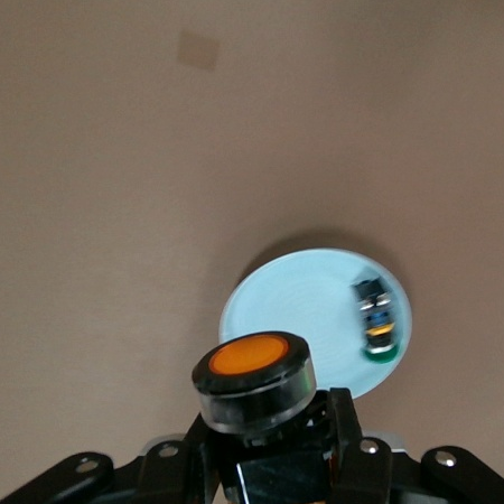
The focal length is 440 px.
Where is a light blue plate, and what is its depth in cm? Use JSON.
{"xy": [300, 294], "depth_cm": 42.2}
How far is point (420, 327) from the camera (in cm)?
45.3
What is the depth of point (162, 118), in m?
0.350
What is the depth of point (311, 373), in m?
0.134
